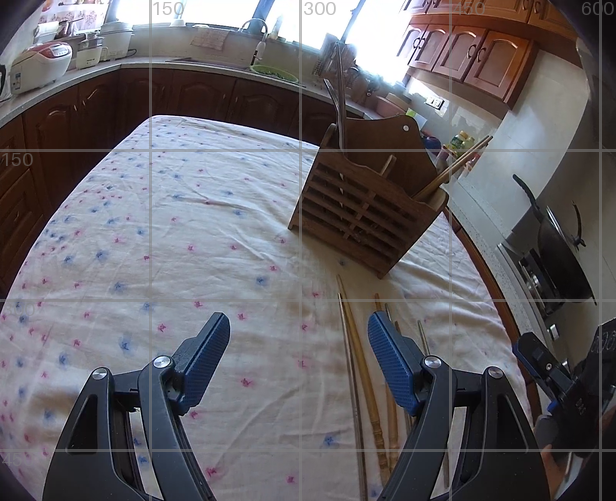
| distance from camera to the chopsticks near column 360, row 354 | 0.21 meters |
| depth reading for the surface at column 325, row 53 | 1.11 meters |
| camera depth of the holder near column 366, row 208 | 0.25 meters |
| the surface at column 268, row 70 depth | 1.11 meters |
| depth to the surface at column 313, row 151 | 0.49 meters |
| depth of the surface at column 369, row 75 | 1.26 meters |
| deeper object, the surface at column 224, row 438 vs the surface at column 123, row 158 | the surface at column 123, row 158 |
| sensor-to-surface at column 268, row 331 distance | 0.20 meters |
